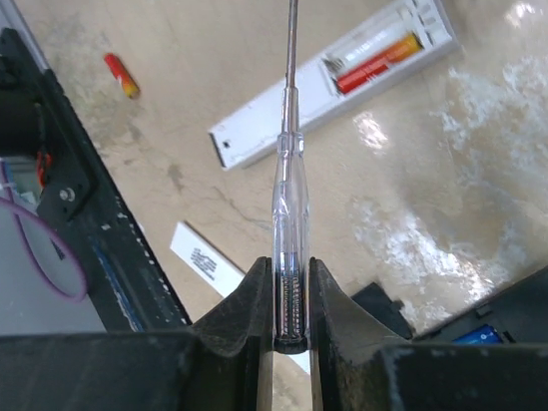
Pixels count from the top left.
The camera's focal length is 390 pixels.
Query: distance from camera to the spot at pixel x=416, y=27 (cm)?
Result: About 17.6 cm.
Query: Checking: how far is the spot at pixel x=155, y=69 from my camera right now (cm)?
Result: About 31.1 cm.
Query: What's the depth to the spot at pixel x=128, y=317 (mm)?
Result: About 369 mm.
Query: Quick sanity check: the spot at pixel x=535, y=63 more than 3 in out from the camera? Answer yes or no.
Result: Yes.
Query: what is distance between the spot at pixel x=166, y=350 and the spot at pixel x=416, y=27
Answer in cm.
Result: About 18.5 cm.
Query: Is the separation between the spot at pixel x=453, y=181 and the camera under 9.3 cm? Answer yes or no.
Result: No.
